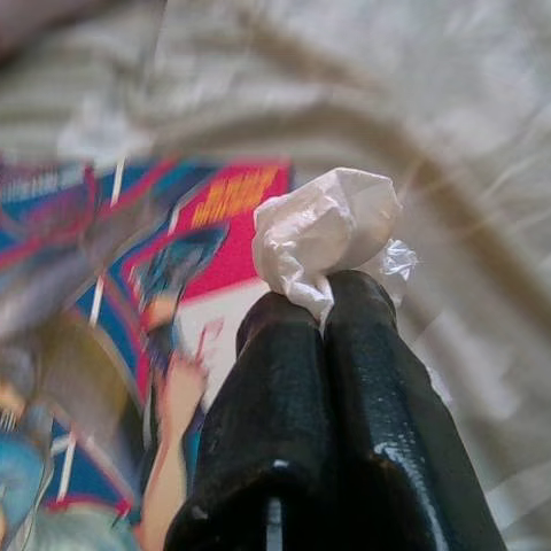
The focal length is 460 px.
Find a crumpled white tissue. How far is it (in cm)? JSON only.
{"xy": [324, 229], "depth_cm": 8.7}
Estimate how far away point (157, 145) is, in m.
0.21
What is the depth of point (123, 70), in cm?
23.7
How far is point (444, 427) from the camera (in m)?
0.06
